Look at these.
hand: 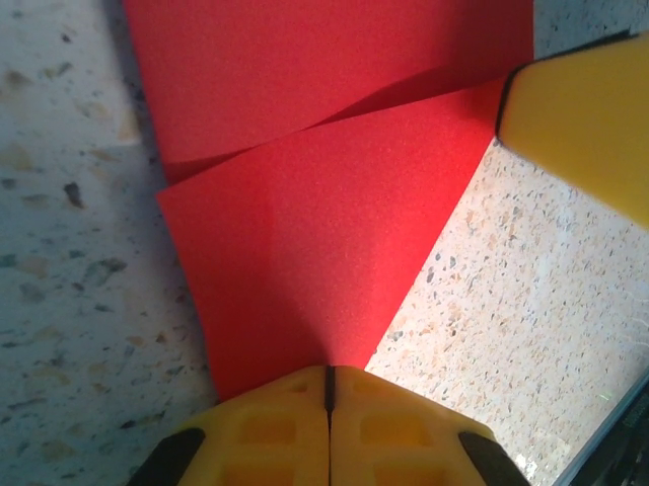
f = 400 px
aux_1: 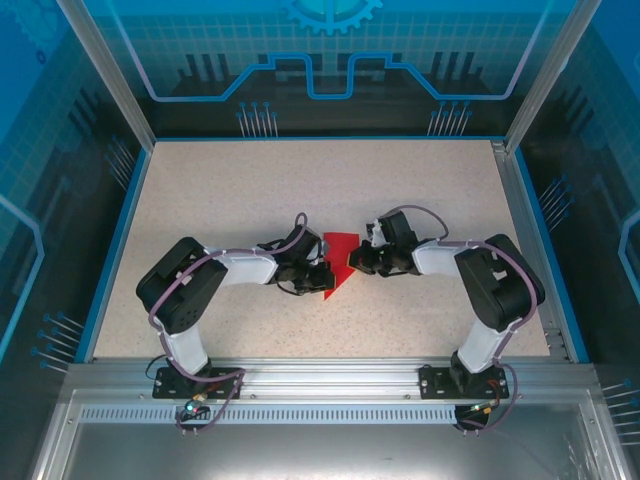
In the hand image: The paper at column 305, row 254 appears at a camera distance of 83 mm.
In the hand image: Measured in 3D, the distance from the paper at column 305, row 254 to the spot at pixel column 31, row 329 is 48 mm.
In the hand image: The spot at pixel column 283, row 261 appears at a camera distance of 80 mm.
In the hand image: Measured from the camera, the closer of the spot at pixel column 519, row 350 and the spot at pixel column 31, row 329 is the spot at pixel column 31, row 329.
